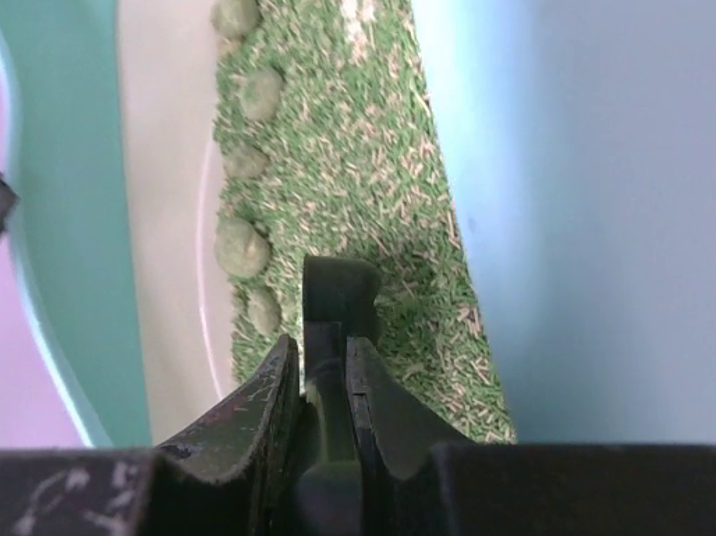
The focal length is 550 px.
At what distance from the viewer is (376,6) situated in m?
0.28

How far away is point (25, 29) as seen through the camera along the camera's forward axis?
10.54 inches

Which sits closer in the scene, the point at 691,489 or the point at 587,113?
the point at 691,489

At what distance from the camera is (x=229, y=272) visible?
0.34m

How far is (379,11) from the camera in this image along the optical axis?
0.915 feet

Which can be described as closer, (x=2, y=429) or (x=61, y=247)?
(x=61, y=247)

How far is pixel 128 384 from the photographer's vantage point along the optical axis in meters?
0.30

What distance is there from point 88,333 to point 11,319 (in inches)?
16.13

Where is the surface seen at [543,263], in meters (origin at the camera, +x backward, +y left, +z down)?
(-0.068, -0.023, -0.001)

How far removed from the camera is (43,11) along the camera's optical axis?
27.8 centimetres

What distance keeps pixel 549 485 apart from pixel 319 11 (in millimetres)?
325

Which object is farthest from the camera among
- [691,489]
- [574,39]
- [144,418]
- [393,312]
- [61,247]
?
[144,418]

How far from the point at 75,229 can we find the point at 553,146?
0.928 feet

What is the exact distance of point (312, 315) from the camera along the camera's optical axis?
176 mm

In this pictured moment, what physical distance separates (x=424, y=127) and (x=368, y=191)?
0.05m

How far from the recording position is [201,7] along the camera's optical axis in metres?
0.34

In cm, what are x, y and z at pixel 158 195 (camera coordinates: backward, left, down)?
(-33.2, 12.3, -4.5)

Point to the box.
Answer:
(52,212)
